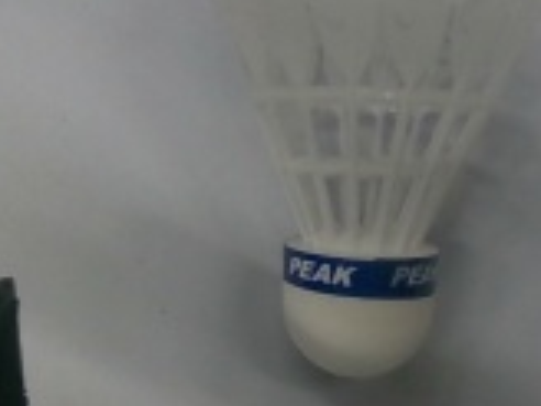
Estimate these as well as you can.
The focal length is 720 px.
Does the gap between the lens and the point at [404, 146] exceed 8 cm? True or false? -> True
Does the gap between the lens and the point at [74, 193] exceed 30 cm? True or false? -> False
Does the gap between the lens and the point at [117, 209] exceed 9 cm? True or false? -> True
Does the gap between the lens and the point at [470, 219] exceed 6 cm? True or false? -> True
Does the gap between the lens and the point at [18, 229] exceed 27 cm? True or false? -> False
